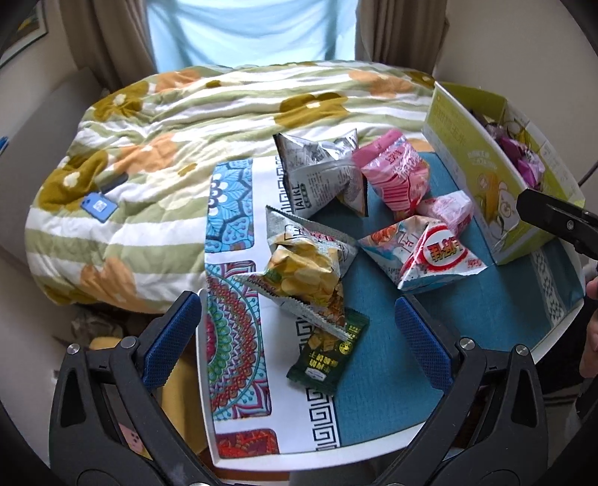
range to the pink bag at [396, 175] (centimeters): 26.3
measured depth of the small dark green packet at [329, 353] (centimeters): 22.2
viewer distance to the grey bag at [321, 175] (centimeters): 26.3
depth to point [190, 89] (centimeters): 83.5
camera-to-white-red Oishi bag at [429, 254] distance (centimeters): 19.2
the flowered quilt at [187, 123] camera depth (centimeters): 79.1
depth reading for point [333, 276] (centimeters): 20.6
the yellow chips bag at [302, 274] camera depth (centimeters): 20.6
